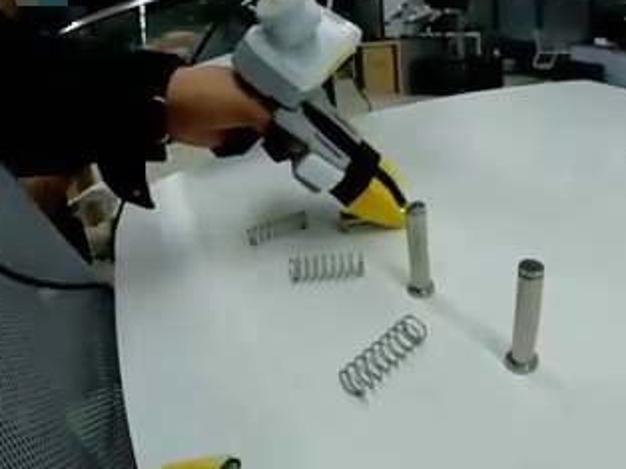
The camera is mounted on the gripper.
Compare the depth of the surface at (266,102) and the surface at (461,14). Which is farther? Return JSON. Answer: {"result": "surface at (461,14)"}
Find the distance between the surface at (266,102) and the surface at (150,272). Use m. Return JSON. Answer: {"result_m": 0.183}
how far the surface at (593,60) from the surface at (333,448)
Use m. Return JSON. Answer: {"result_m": 4.708}
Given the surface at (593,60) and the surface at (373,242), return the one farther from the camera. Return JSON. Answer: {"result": "surface at (593,60)"}
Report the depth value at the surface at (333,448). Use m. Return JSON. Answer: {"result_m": 0.170}
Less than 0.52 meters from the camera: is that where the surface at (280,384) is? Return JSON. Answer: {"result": true}
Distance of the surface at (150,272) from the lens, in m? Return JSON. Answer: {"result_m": 0.366}
